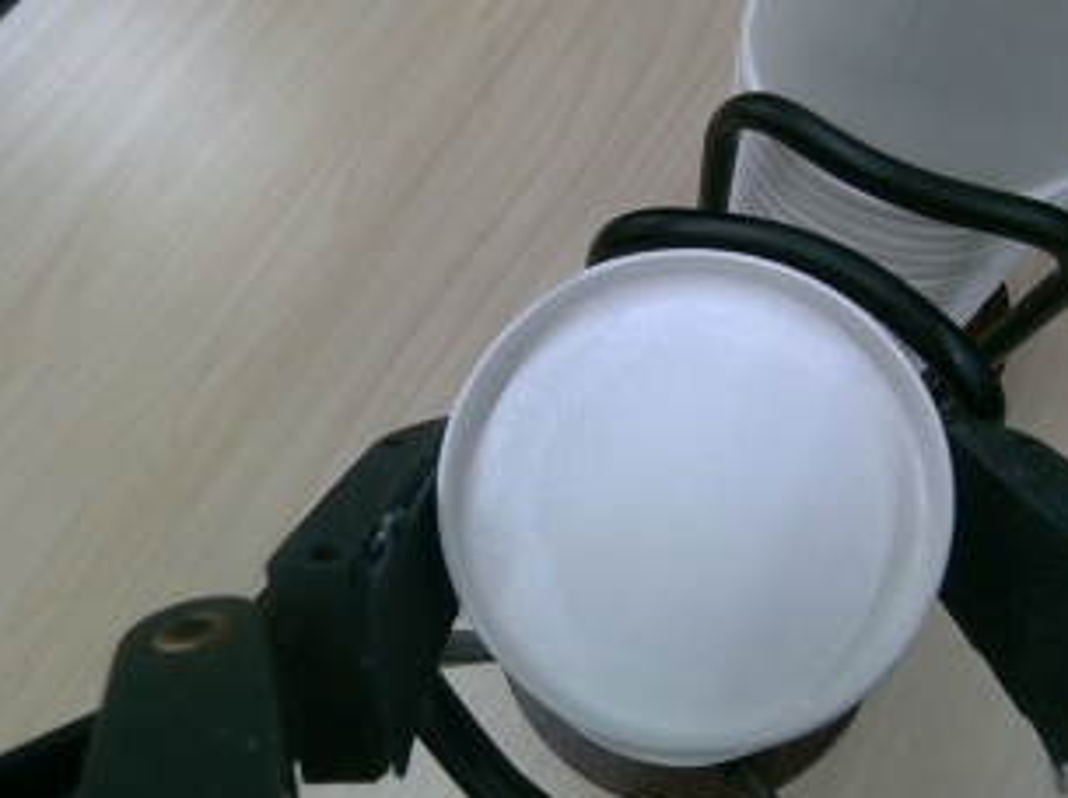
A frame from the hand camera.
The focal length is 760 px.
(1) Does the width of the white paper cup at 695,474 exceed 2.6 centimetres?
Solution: Yes
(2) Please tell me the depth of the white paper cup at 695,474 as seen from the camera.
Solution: 8.1 centimetres
